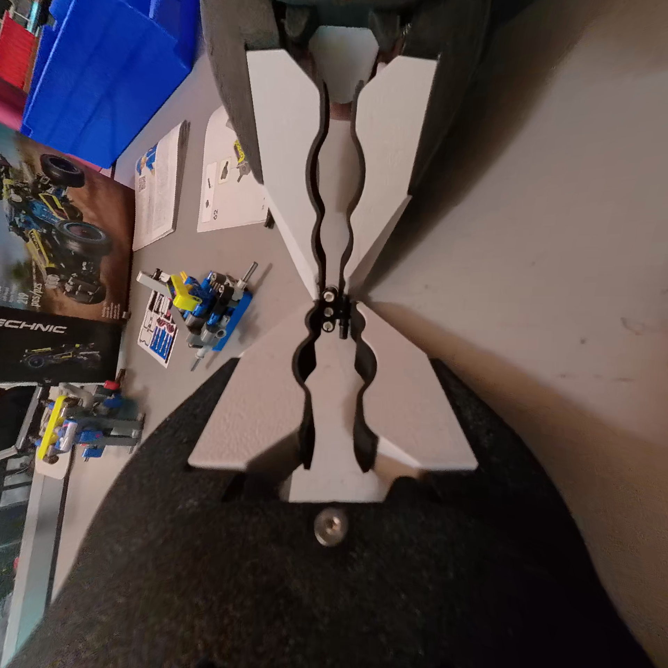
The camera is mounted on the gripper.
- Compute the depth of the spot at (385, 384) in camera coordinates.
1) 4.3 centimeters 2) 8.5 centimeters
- 2)
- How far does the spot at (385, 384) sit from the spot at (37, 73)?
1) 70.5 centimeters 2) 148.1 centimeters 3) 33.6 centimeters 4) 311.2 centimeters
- 1)
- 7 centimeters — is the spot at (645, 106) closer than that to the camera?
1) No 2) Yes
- 1)
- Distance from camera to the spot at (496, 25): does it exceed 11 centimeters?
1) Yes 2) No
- 1)
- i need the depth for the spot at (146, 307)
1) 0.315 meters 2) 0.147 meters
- 1)
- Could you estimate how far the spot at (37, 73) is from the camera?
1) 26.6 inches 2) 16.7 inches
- 2)
